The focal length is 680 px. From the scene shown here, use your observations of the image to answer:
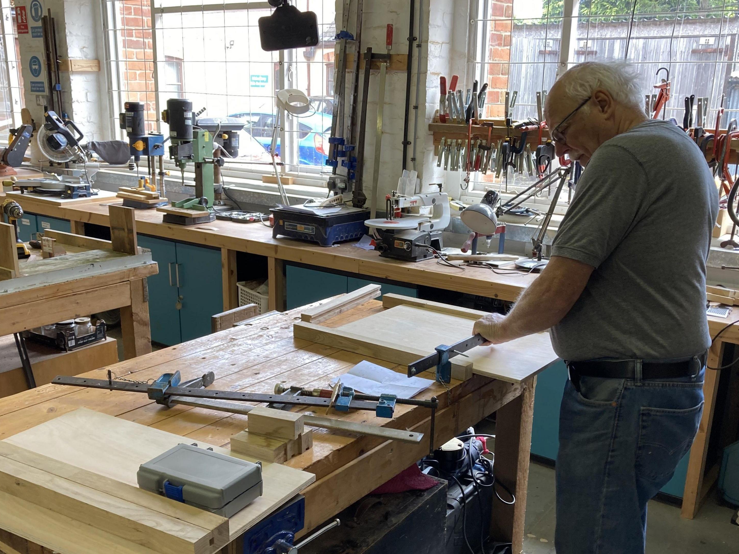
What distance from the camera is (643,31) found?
124 inches

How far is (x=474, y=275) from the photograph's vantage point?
276 cm

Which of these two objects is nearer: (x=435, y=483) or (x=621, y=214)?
(x=621, y=214)

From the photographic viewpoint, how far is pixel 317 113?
4.25m

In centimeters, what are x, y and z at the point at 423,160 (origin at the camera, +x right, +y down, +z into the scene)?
(27, -59, 346)

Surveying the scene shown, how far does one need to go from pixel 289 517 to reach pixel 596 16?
289 centimetres

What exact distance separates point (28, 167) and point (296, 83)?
2560mm

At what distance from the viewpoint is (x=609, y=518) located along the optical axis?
5.20 feet

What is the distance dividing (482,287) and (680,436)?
1.20 metres

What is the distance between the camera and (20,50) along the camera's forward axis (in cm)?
538

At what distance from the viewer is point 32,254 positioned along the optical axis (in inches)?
104

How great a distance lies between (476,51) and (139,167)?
2.92m

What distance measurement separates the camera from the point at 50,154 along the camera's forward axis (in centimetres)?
405

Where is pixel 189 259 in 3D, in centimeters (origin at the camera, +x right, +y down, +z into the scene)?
(-97, -9, 368)

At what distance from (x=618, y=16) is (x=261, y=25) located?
170 cm

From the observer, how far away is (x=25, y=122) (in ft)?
17.8

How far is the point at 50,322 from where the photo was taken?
2244mm

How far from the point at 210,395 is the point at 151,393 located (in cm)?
12

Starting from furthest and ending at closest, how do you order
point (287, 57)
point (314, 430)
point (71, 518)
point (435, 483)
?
point (287, 57), point (435, 483), point (314, 430), point (71, 518)

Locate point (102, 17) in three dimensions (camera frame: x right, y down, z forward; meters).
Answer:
(-2.04, -1.99, 5.23)

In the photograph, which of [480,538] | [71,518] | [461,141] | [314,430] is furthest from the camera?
[461,141]

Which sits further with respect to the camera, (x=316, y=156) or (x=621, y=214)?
(x=316, y=156)

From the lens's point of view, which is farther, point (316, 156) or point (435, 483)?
point (316, 156)
